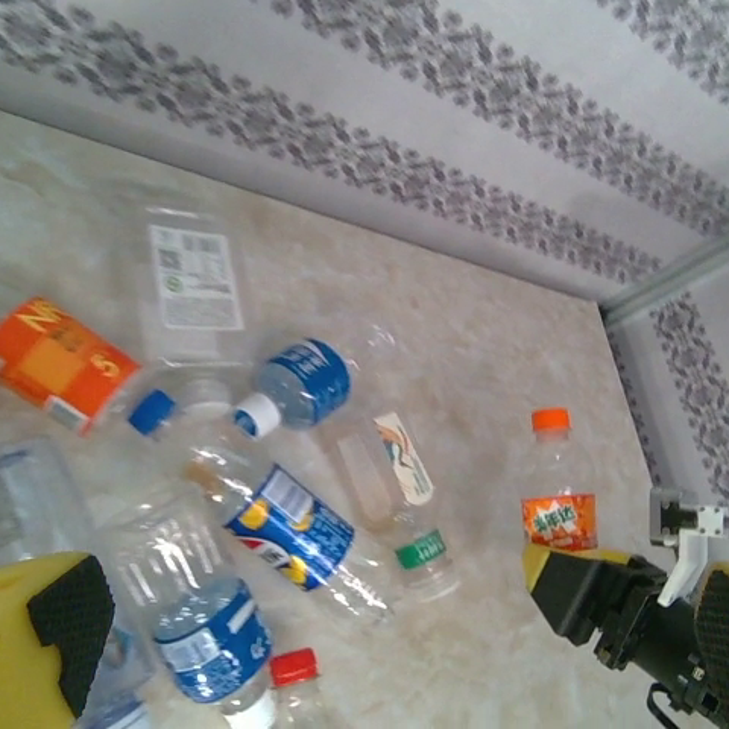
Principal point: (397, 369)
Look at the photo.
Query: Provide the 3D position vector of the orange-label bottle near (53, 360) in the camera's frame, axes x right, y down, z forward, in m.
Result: (-0.205, -0.005, 0.354)
